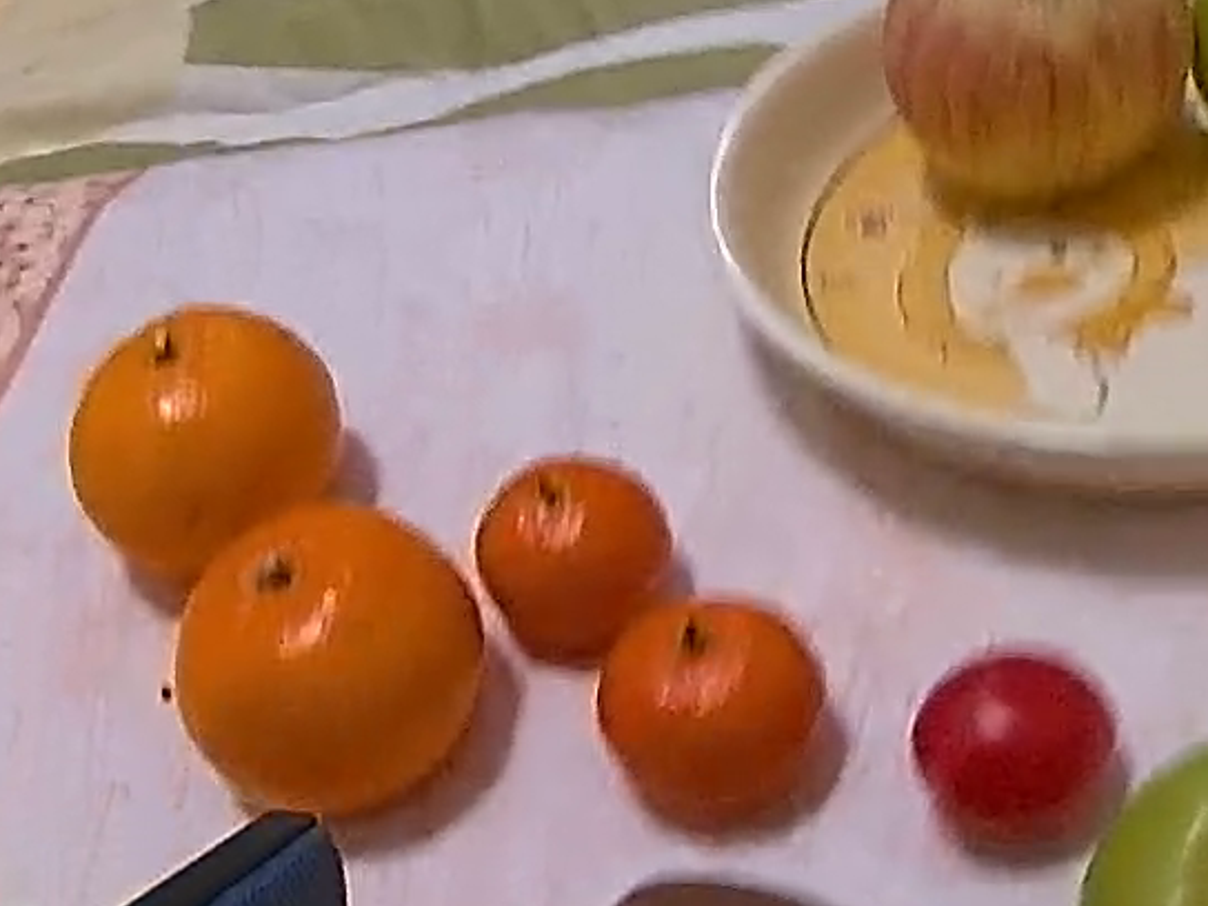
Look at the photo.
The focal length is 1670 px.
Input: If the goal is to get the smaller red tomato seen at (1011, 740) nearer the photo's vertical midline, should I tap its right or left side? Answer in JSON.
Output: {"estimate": "right"}
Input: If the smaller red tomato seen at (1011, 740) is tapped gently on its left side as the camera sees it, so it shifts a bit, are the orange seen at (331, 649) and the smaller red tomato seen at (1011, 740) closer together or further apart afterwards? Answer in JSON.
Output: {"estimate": "further apart"}
